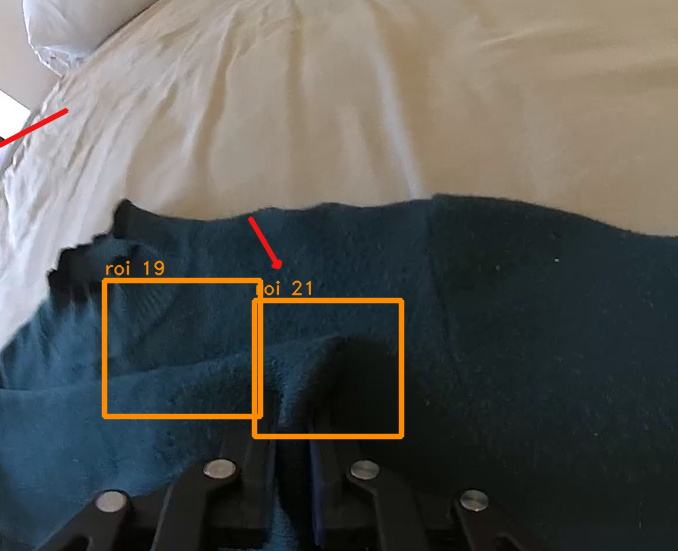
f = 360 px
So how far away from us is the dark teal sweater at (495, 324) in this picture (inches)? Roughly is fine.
4
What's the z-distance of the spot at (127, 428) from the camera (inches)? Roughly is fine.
5
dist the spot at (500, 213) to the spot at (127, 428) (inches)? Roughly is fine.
7
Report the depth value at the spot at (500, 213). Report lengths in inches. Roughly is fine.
4
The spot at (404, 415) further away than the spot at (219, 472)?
yep
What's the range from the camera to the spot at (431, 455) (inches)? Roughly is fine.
4
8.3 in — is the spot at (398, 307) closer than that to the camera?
yep
